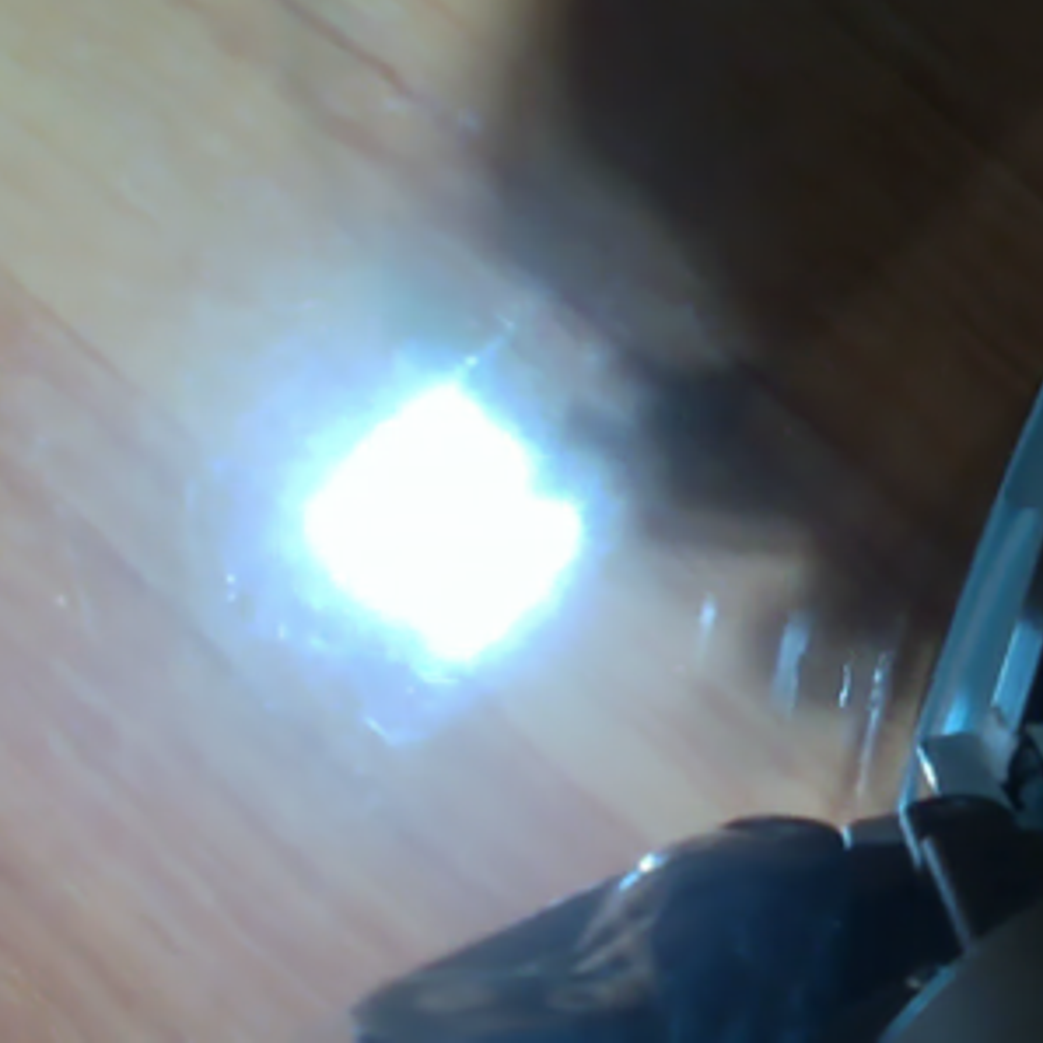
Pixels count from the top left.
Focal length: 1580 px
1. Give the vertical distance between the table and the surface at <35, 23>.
around 0.0 cm
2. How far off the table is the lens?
around 38.3 cm
